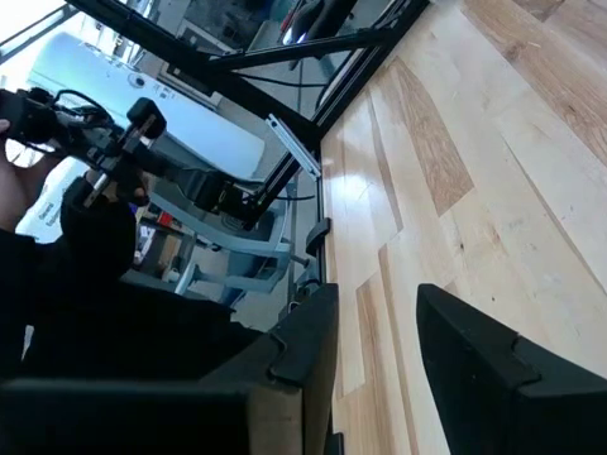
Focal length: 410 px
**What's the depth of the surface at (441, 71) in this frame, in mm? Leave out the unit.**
506

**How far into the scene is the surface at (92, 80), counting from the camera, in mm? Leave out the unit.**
3599

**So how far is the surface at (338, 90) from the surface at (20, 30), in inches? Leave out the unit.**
145.2

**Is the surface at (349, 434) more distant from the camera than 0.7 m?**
No.

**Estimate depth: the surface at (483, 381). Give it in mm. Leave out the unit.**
64

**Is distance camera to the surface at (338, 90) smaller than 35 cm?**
No.

